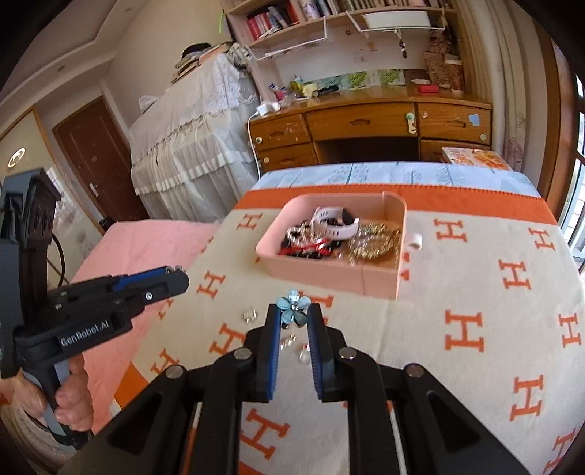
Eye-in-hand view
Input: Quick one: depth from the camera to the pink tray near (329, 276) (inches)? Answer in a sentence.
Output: The depth at the pink tray near (329, 276) is 9.5 inches.
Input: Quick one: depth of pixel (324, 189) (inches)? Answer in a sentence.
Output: The depth at pixel (324, 189) is 16.4 inches.
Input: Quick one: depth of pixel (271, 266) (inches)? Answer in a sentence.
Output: The depth at pixel (271, 266) is 11.1 inches.
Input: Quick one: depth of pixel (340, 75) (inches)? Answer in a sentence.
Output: The depth at pixel (340, 75) is 41.3 inches.
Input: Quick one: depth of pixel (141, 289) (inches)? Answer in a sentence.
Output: The depth at pixel (141, 289) is 4.9 inches.
